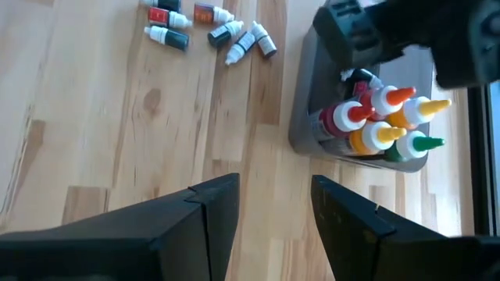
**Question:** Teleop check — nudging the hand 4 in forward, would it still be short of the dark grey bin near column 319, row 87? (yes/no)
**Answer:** yes

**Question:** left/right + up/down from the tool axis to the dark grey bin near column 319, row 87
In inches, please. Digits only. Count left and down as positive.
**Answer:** (-2.9, -0.1)

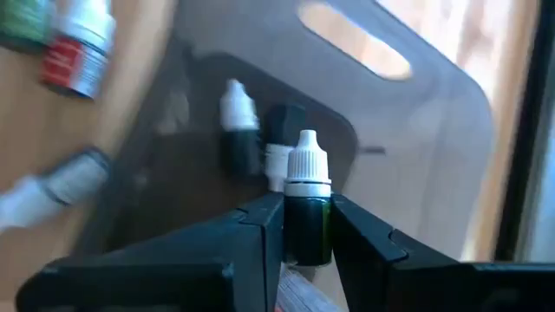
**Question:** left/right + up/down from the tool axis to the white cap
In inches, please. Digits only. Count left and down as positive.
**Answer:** (+0.1, -0.7)

